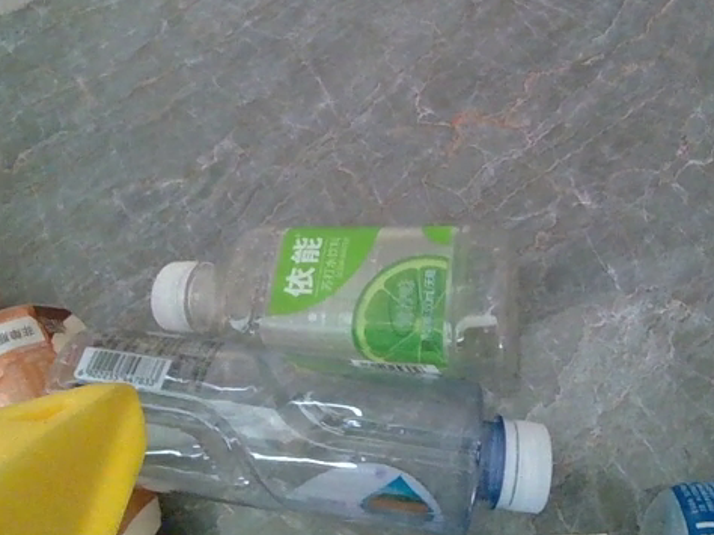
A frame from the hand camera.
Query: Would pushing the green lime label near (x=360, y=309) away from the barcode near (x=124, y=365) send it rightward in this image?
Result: yes
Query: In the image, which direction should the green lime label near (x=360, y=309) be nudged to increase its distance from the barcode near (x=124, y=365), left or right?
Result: right
